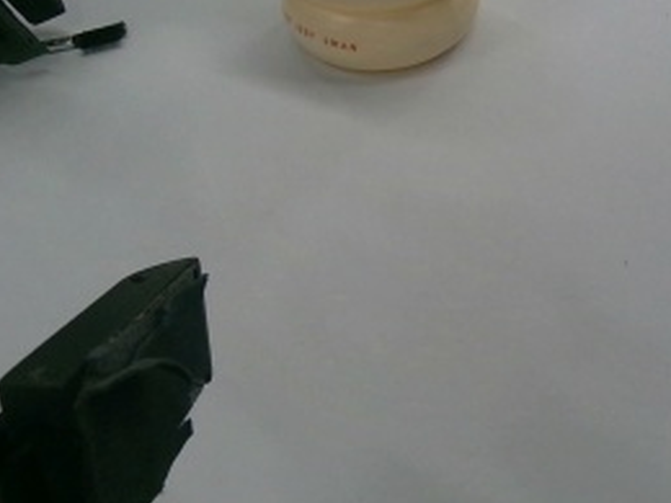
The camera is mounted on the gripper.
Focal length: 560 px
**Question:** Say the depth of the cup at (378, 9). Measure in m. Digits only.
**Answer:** 0.250

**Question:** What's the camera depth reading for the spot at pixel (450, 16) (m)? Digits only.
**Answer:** 0.264

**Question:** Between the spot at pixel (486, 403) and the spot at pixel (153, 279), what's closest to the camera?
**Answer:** spot at pixel (153, 279)

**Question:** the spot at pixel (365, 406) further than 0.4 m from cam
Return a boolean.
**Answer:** false

